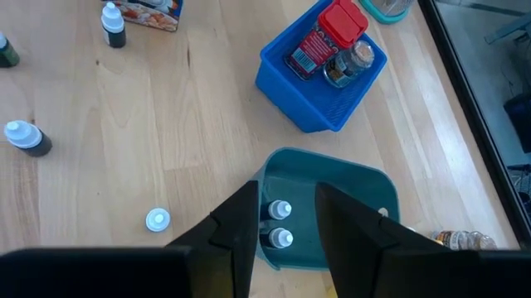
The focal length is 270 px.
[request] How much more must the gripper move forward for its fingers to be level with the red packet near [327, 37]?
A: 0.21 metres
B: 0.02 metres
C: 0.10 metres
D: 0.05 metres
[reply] A
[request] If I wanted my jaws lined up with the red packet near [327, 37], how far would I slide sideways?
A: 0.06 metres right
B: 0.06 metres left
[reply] A
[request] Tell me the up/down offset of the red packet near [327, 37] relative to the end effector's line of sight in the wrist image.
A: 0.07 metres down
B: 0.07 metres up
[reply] B
